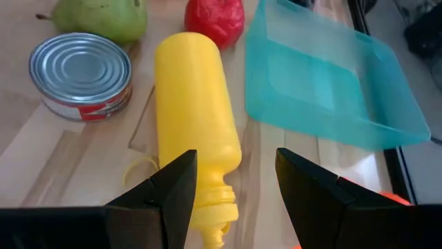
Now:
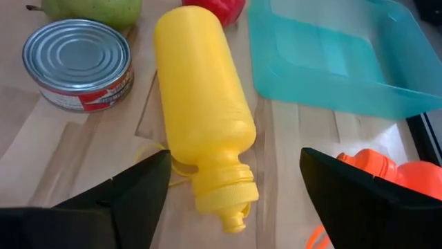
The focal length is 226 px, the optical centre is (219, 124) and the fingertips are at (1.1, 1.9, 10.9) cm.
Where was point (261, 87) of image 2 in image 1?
[251, 110]
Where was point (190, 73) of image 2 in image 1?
[186, 97]
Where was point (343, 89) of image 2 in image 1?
[326, 120]
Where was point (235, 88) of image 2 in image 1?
[226, 113]
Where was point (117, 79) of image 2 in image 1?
[117, 94]
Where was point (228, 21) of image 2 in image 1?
[226, 45]
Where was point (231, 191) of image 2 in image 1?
[213, 210]
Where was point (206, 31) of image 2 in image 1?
[204, 58]
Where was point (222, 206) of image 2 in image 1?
[204, 224]
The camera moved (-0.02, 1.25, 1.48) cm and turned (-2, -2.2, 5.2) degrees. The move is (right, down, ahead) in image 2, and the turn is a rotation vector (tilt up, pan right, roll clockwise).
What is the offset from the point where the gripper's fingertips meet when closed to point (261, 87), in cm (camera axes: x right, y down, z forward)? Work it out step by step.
In image 1: (251, 110)
Lens distortion: small
Corrected for the turn = (251, 110) rotated by (2, 2.2, -5.2) degrees = (258, 99)
Shift in y = 99 - 87 = 12 px
Pixels from centre = 99 - 124 = -25 px
Depth = (focal length * move down - pixels from centre * move ahead) / shift = (226 * 1.25 - (-25) * 1.48) / 12 = (282.5 - (-37)) / 12 = 319.5 / 12 = 26.6 cm
Right of the camera = (x - centre x) * depth / focal length = (261 - 219) * 26.6 / 226 = 4.9 cm
Down from the camera = (y - centre y) * depth / focal length = (87 - 124) * 26.6 / 226 = -4.4 cm
From the fingertips = (right, down, depth) - fingertips = (4.9, -4.4, 26.6) - (1.1, 1.9, 10.9) = (3.8, -6.3, 15.7) cm
Between the fingers? no
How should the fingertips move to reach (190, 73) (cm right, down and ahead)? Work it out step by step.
In image 1: (186, 97)
Lens distortion: small
Corrected for the turn = (186, 97) rotated by (2, 2.2, -5.2) degrees = (192, 92)
Shift in y = 92 - 73 = 19 px
Pixels from centre = 92 - 124 = -32 px
Depth = (focal length * move down - pixels from centre * move ahead) / shift = (226 * 1.25 - (-32) * 1.48) / 19 = (282.5 - (-47.36)) / 19 = 329.86 / 19 = 17.4 cm
Right of the camera = (x - centre x) * depth / focal length = (190 - 219) * 17.4 / 226 = -2.2 cm
Down from the camera = (y - centre y) * depth / focal length = (73 - 124) * 17.4 / 226 = -3.9 cm
From the fingertips = (right, down, depth) - fingertips = (-2.2, -3.9, 17.4) - (1.1, 1.9, 10.9) = (-3.3, -5.8, 6.5) cm
Between the fingers? no
